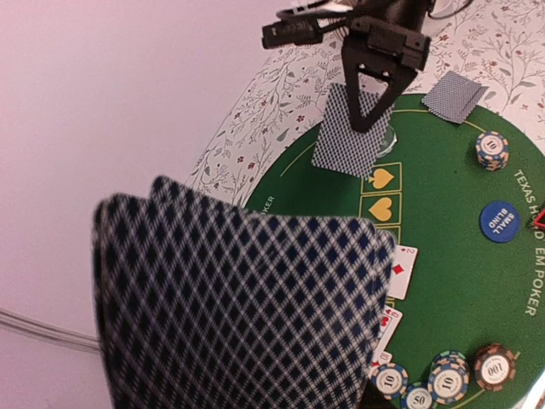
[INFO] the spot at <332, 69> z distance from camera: 0.531 metres
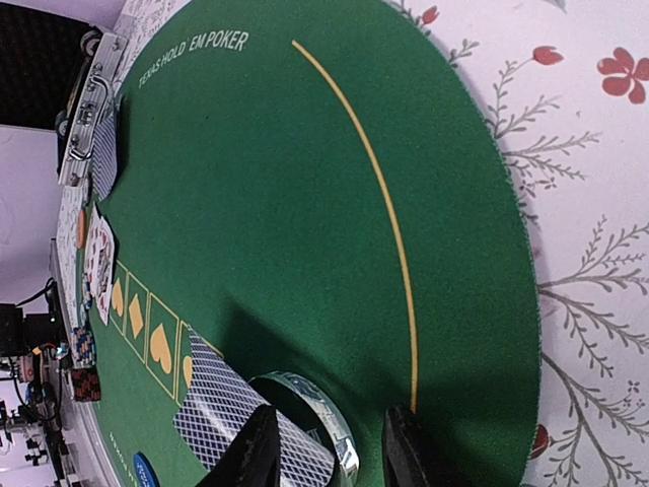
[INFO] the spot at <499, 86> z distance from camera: 0.081 metres
